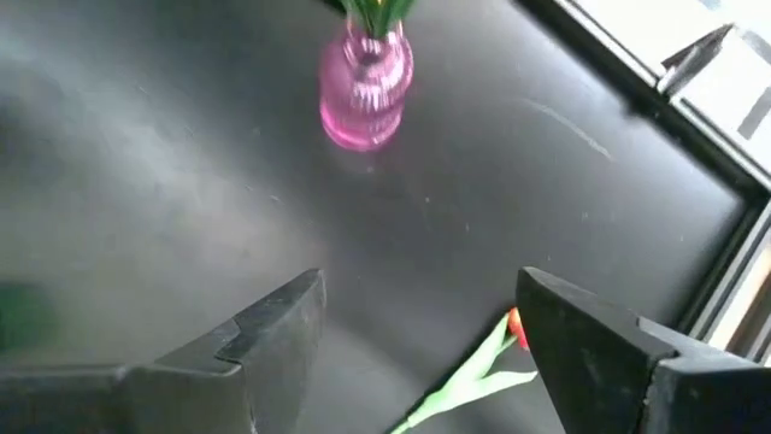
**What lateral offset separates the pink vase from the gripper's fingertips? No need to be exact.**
1 in to the left.

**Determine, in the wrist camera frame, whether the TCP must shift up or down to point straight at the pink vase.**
Up.

